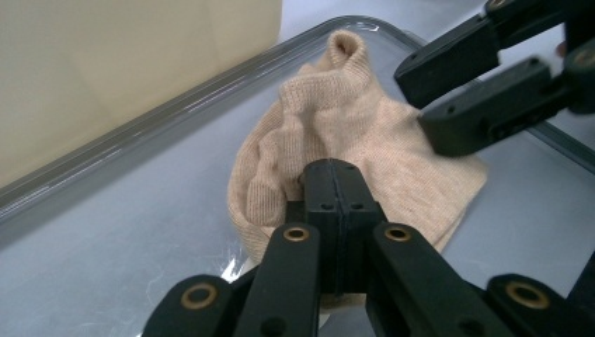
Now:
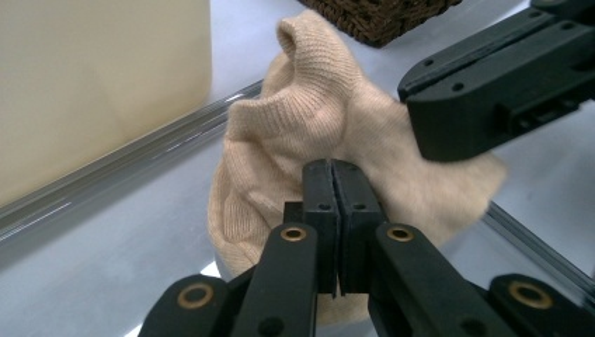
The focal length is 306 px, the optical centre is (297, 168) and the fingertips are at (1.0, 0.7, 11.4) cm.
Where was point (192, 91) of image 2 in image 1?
[266, 32]
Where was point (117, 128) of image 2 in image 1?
[214, 57]
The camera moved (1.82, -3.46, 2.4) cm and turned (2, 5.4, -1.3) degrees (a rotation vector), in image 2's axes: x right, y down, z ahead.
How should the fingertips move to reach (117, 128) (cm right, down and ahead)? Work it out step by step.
Match in image 1: (214, 57)
Lens distortion: small
Without the rotation = (214, 57) rotated by (-2, -5.4, 1.3) degrees = (186, 64)
Shift in x = 186 - 117 = 69 px
Pixels from centre = 186 - 297 = -111 px
Depth = (focal length * move right - pixels from centre * move ahead) / shift = (306 * 1.82 - (-111) * 2.4) / 69 = (556.92 - (-266.4)) / 69 = 823.32 / 69 = 11.9 cm
Right of the camera = (x - centre x) * depth / focal length = (117 - 297) * 11.9 / 306 = -7.0 cm
Down from the camera = (y - centre y) * depth / focal length = (128 - 168) * 11.9 / 306 = -1.6 cm
Offset = (right, down, depth) - fingertips = (-7.0, -1.6, 11.9) - (1.0, 0.7, 11.4) = (-8.0, -2.3, 0.5) cm
Between the fingers? no
